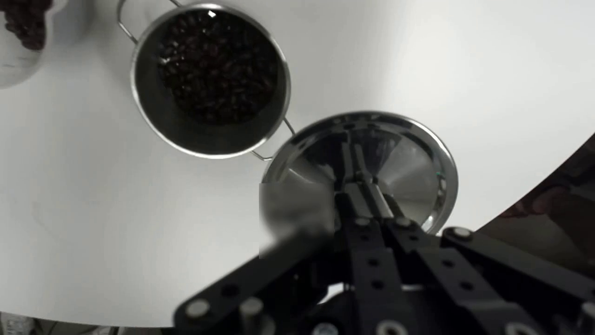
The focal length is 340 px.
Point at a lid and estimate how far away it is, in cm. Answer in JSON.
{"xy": [409, 182], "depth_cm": 18.0}
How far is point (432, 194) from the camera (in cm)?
18.4
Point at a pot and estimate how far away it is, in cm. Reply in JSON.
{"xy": [186, 130], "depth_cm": 25.1}
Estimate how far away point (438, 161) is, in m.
0.177
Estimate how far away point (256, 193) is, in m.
0.337
